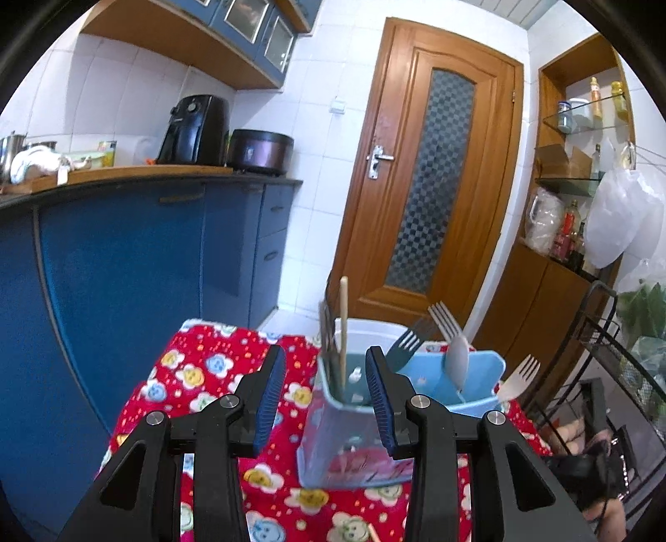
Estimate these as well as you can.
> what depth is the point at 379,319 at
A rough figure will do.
roughly 1471 mm
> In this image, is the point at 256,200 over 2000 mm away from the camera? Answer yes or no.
no
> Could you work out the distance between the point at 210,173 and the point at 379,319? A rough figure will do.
roughly 1187 mm
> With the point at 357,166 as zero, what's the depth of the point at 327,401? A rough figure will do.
roughly -1059 mm
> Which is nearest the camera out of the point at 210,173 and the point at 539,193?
the point at 210,173
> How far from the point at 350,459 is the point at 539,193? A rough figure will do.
roughly 1334 mm
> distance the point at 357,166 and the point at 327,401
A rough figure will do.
roughly 1265 mm
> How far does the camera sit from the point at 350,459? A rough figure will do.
roughly 164 mm
